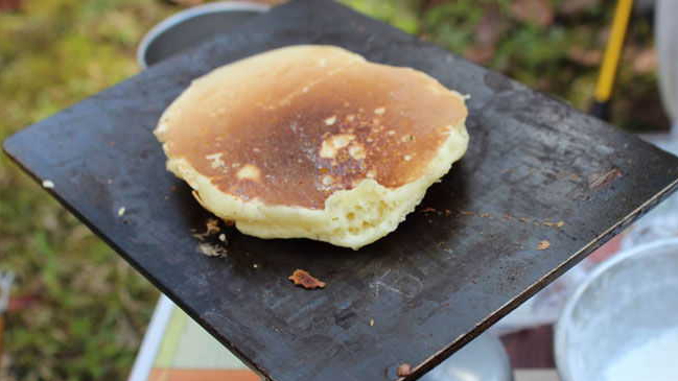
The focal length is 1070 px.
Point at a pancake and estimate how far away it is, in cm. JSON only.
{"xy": [311, 142], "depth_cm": 44.0}
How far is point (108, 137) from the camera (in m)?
0.470
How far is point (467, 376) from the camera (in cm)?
44.3
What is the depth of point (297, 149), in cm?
43.8
